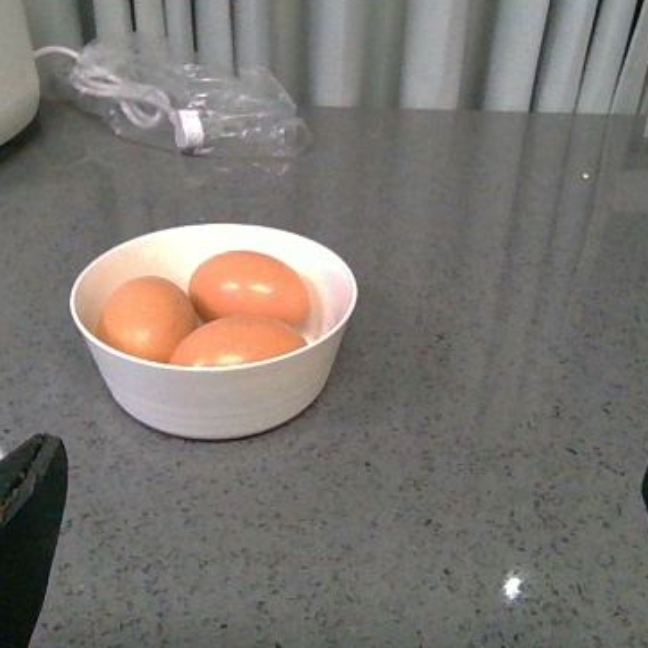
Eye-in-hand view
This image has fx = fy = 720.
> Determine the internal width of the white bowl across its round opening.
11 centimetres
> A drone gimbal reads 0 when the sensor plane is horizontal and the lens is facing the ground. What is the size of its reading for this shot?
57 degrees
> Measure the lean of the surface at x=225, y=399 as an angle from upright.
16 degrees
